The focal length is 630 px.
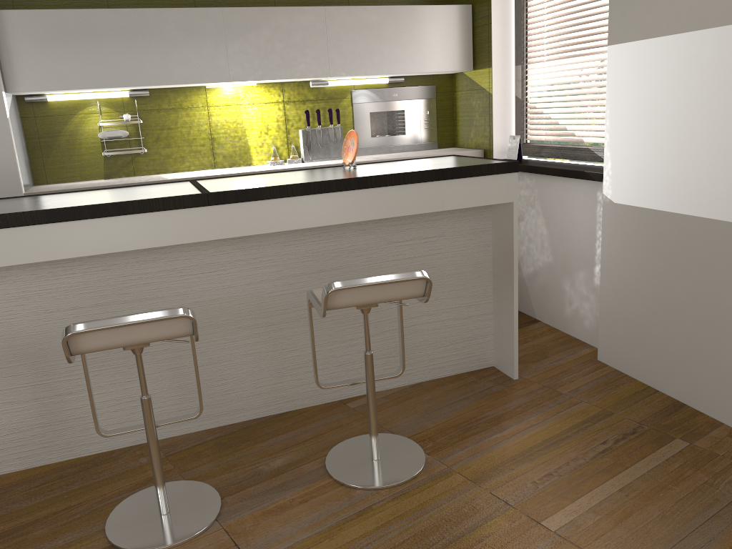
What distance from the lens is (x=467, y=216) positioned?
10.7 feet

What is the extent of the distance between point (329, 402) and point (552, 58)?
2528 millimetres

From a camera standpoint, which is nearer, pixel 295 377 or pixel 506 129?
pixel 295 377

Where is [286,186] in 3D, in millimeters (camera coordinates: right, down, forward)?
(-337, -370, 2677)

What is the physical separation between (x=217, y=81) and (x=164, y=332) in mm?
2315

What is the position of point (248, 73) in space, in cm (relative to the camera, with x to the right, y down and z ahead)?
(-73, -125, 394)

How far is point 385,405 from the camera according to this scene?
3131mm

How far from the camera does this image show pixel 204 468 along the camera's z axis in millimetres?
2675

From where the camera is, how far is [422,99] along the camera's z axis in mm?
4715

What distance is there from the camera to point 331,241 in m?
3.02

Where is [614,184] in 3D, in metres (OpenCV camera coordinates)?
(1.25, -0.45, 3.18)

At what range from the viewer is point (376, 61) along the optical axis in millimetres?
4210

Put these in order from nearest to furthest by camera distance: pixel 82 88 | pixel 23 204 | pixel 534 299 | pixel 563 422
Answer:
pixel 23 204
pixel 563 422
pixel 82 88
pixel 534 299

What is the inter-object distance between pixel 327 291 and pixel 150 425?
80cm

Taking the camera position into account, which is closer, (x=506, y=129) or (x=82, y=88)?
(x=82, y=88)

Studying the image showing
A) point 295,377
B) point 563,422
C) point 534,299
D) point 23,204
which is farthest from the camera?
point 534,299

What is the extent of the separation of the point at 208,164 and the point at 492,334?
87.8 inches

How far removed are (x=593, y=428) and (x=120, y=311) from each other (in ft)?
7.00

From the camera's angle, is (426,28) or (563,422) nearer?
(563,422)

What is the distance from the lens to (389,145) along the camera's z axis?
471 centimetres

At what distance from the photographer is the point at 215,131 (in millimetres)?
4273

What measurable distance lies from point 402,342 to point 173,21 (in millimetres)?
2419

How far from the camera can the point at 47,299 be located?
264cm
